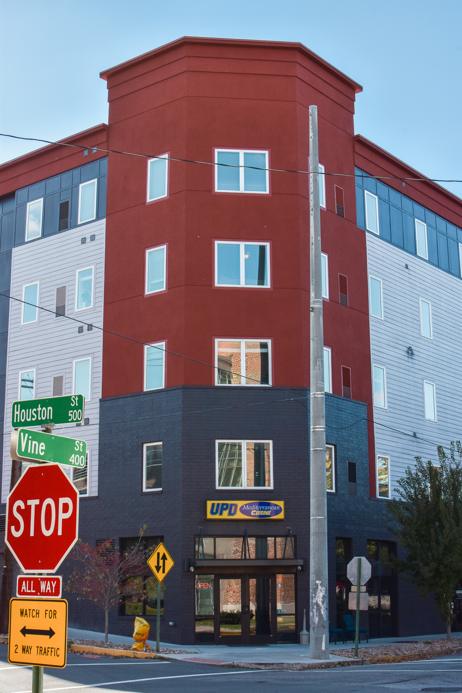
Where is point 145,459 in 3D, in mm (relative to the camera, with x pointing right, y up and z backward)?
(-2875, -3779, -26188)

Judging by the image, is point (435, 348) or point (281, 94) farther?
point (435, 348)

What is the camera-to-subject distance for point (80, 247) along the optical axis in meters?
30.4

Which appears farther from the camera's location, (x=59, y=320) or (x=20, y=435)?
(x=59, y=320)

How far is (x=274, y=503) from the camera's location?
82.0 feet

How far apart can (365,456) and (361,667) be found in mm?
10915

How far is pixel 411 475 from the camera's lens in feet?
90.8

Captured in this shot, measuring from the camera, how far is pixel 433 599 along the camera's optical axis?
30.7m

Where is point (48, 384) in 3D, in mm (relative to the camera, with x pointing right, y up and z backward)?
(-7133, -1499, -30438)

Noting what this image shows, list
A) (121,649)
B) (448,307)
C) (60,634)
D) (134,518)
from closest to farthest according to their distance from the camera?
(60,634), (121,649), (134,518), (448,307)

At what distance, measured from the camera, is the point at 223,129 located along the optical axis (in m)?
27.8

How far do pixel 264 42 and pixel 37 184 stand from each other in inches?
447

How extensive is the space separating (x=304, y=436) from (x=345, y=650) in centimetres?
680

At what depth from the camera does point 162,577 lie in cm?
2047

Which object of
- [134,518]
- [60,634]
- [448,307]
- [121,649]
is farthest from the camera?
[448,307]

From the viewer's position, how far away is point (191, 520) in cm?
2447

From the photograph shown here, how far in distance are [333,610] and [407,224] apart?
57.3 feet

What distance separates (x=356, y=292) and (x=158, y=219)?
27.0 feet

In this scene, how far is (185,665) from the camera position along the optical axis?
18.7 m

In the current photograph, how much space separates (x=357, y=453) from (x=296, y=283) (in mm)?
6750

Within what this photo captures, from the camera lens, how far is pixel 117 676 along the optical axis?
50.4 feet

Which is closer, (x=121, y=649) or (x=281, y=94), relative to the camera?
(x=121, y=649)

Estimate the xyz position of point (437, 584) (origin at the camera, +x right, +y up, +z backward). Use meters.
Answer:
(6.90, -7.95, -26.06)
